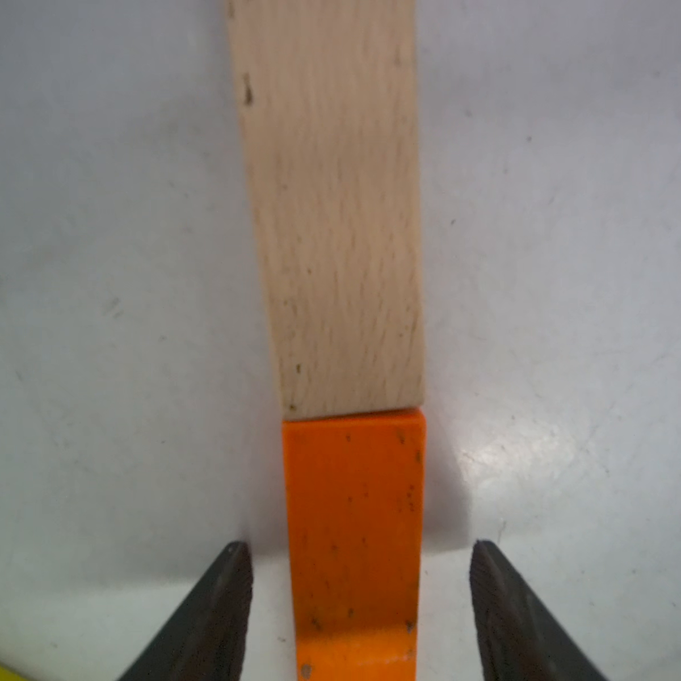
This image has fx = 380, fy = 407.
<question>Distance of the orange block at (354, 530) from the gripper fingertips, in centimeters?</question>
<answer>2.1</answer>
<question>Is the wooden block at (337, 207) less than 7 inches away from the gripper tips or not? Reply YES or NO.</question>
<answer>YES</answer>
